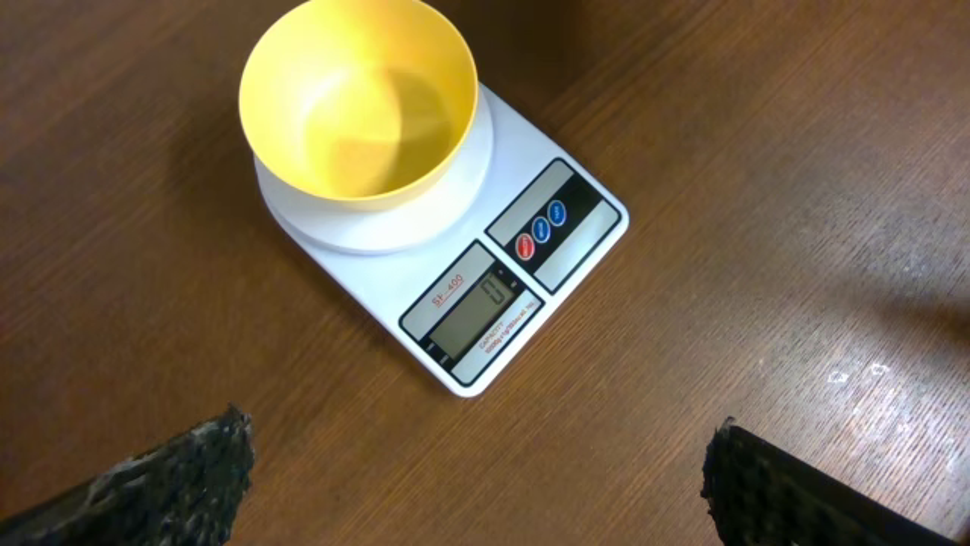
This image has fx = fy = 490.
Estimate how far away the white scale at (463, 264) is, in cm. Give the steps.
Physical size ~ 15.1 cm
Edges: (351, 294), (522, 117)
Size in pixels = sqrt((522 - 351)**2 + (294 - 117)**2) = 246 px
Distance from the camera = focal length * physical size / size in pixels = 490 * 15.1 / 246 = 30.1 cm
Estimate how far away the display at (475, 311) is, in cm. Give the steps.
Physical size ~ 5.1 cm
Edges: (442, 348), (502, 283)
Size in pixels = sqrt((502 - 442)**2 + (348 - 283)**2) = 88 px
Distance from the camera = focal length * physical size / size in pixels = 490 * 5.1 / 88 = 28.4 cm
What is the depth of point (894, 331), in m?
0.302
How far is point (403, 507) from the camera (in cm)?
27.8
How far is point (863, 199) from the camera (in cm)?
32.3
